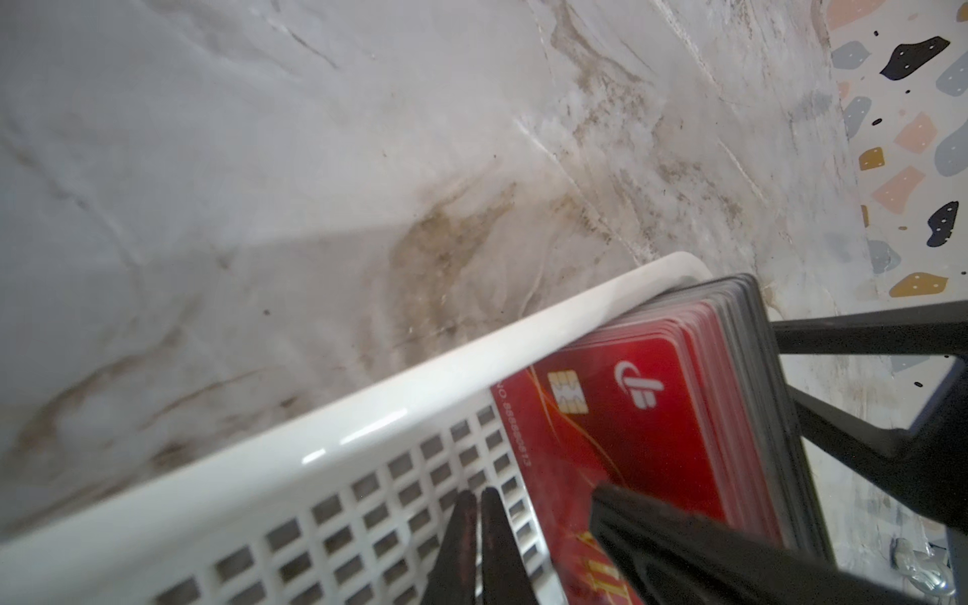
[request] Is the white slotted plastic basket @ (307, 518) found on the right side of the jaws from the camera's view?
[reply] Nope
